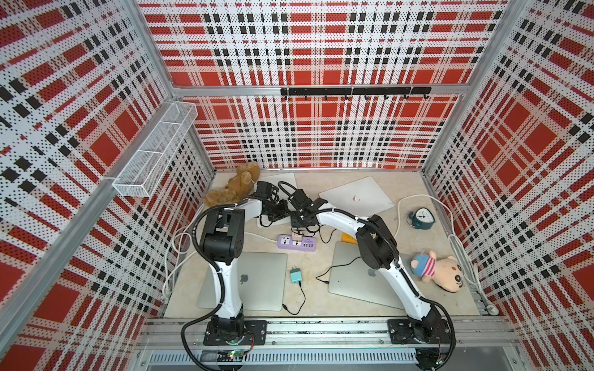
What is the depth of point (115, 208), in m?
0.662
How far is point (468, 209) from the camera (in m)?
0.960
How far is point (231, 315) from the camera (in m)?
0.635
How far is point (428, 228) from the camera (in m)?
0.995
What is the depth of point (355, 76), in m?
0.889
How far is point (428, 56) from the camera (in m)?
0.833
